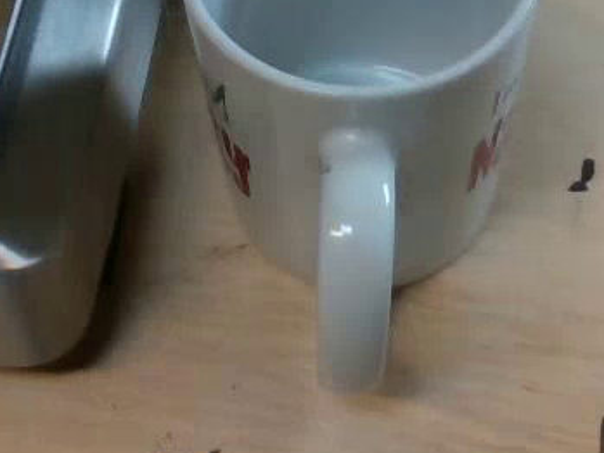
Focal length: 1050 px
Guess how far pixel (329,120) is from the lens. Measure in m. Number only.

0.228

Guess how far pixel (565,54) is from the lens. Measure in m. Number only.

0.343

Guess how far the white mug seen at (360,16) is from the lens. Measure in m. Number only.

0.306

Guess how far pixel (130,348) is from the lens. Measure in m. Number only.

0.300

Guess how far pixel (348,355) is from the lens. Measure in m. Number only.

0.235

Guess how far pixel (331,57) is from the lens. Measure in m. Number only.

0.321

